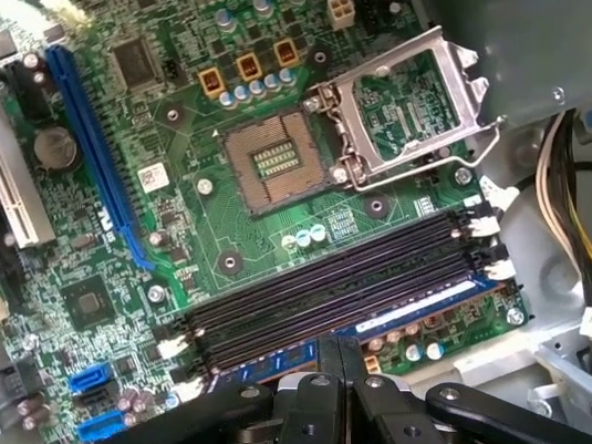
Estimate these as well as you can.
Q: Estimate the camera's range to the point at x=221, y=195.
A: Judging by eye, the point at x=221, y=195 is 21.0 cm from the camera.
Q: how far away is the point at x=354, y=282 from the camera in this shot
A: The camera is separated from the point at x=354, y=282 by 20.5 cm.
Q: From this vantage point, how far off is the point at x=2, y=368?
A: The range from the camera to the point at x=2, y=368 is 21.0 cm.
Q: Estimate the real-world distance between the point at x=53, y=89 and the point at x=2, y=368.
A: The Euclidean distance from the point at x=53, y=89 to the point at x=2, y=368 measures 13.5 cm.
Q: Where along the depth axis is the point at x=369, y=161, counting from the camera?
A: The point at x=369, y=161 lies at roughly 19.8 cm from the camera.
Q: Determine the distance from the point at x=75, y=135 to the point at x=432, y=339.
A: The point at x=432, y=339 lies at a distance from the point at x=75, y=135 of about 19.5 cm.
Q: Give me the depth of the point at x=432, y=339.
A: The distance from the camera to the point at x=432, y=339 is 20.7 cm.
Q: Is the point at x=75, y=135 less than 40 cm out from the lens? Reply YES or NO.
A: YES.
